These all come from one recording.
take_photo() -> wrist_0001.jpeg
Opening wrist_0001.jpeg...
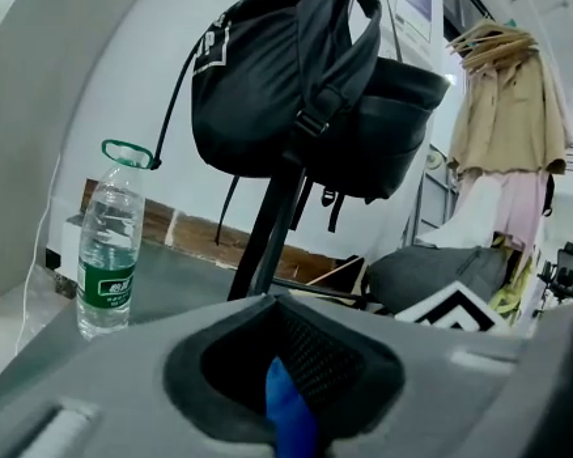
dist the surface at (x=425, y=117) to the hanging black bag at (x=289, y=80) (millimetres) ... 213
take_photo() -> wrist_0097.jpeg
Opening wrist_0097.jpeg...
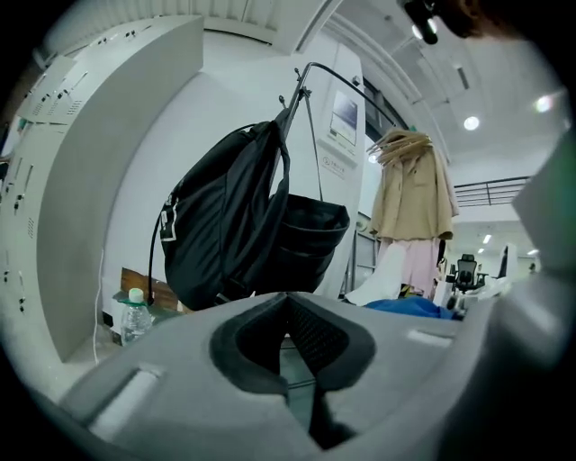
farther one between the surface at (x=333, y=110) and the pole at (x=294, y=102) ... surface at (x=333, y=110)
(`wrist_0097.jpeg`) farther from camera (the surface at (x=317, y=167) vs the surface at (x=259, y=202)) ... surface at (x=317, y=167)
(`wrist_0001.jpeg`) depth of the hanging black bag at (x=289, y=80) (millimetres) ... 194
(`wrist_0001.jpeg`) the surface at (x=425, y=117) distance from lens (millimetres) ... 235
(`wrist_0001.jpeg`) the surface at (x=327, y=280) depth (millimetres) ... 909
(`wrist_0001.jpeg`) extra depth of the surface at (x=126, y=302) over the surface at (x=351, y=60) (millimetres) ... 95
